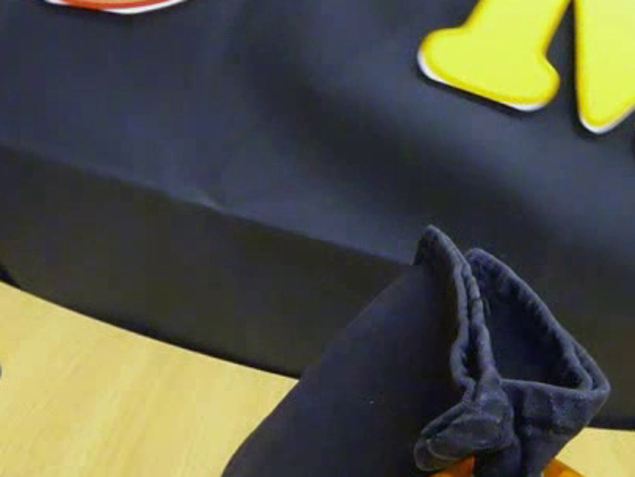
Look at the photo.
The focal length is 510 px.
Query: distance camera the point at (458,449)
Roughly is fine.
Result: around 5 in
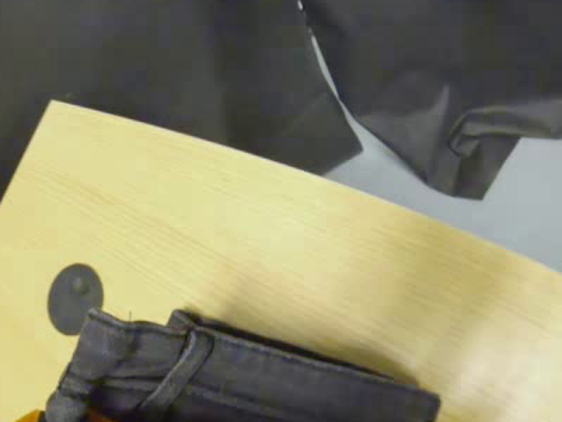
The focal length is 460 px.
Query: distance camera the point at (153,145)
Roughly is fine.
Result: around 12 in
